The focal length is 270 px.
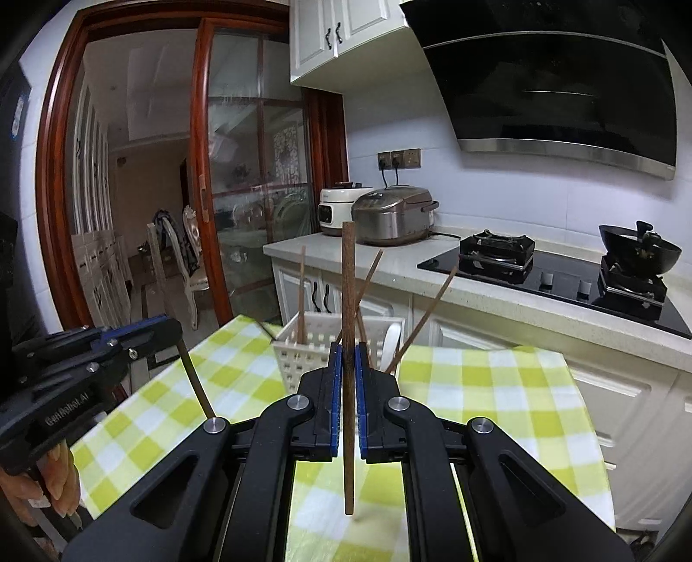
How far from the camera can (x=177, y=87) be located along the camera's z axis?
8.781 ft

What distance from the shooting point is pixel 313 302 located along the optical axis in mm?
1017

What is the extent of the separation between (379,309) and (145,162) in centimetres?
531.9

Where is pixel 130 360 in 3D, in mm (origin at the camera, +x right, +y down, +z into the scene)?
(-115, 40, 103)

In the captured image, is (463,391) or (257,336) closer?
(463,391)

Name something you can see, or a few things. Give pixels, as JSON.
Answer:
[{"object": "white basket", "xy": [312, 346]}]

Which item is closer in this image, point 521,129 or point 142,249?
point 521,129

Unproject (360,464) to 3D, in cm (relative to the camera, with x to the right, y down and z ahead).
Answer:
(1.6, 22.6, 28.3)

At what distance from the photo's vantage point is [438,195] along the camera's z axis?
113.2 cm

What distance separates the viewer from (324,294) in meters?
0.979

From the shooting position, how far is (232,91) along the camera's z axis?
1.001 metres

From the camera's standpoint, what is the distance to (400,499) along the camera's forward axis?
0.229 meters

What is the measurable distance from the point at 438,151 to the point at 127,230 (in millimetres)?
5231

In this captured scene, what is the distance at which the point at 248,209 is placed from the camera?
1.269 meters

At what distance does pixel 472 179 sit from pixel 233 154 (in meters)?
1.124

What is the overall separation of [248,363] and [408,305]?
43.2 centimetres

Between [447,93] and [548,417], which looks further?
[447,93]

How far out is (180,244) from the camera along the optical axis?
1976 millimetres
